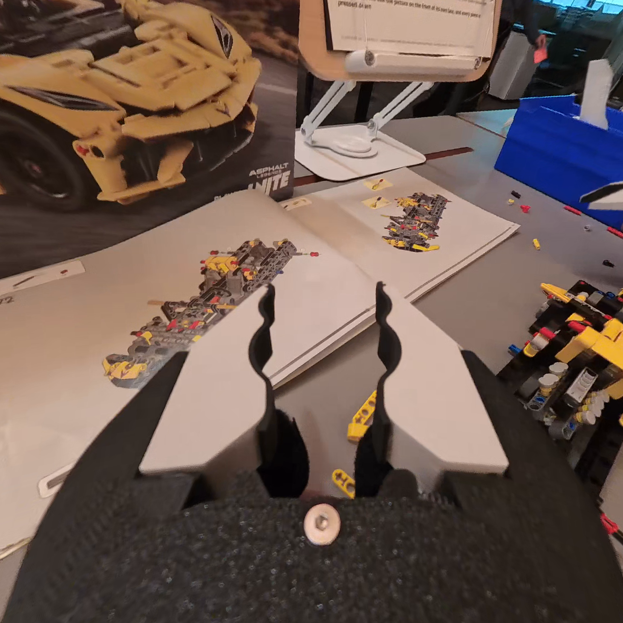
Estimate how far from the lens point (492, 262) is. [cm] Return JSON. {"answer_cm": 32.7}
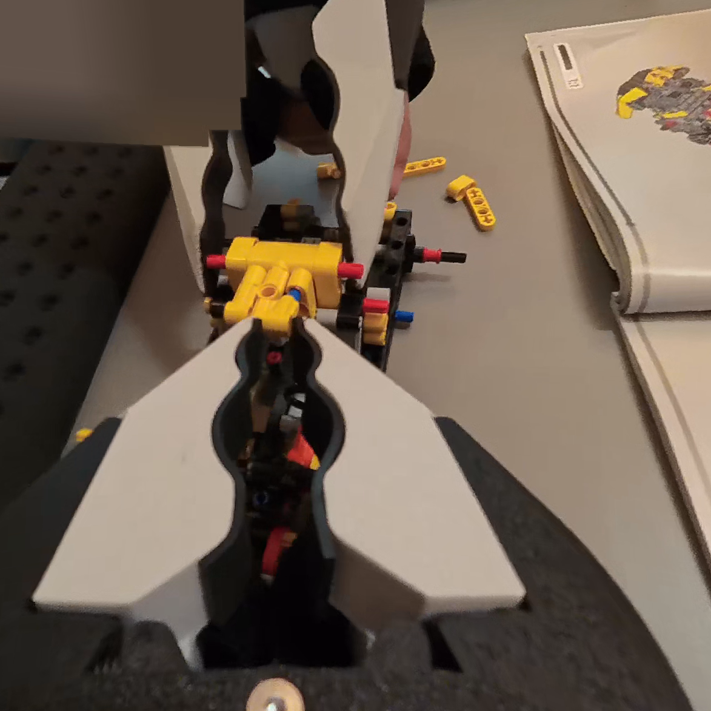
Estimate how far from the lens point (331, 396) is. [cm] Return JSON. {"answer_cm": 10.2}
